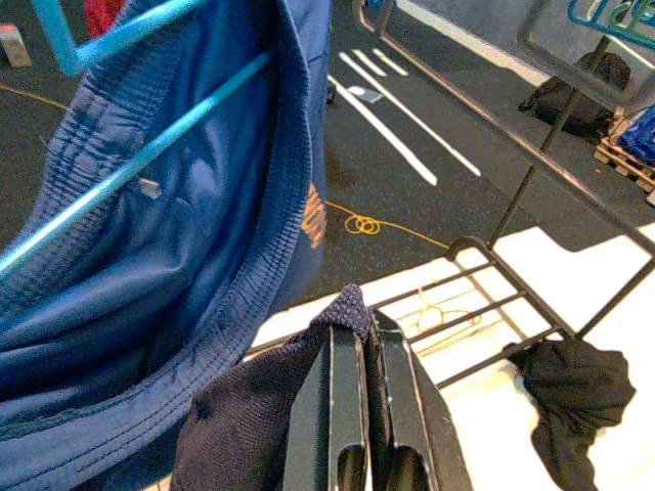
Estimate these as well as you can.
<question>Not the pixel distance, the real one: how far is the black cloth located at (579, 388) from the spot at (423, 476)?</question>
<answer>99.6cm or so.</answer>
<question>Tell me: the spot at (423, 476) or the spot at (514, 411), which is nearer the camera?</question>
<answer>It looks like the spot at (423, 476) is nearer.</answer>
<question>How far does the black cloth located at (579, 388) lie from the point of view of this shot?</question>
<answer>Roughly 87.8cm.</answer>
